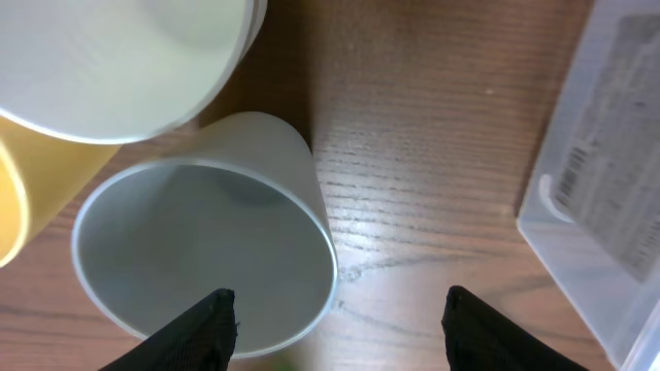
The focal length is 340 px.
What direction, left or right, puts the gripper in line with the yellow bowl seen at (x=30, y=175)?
left
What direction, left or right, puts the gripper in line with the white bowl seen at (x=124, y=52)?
left
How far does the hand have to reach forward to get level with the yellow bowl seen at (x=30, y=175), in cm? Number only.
0.6
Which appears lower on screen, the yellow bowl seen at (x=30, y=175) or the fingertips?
the fingertips
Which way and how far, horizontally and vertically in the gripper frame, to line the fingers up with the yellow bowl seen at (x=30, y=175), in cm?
7.6 left / 3.7 up
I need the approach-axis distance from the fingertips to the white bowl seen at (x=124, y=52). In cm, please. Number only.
4.7
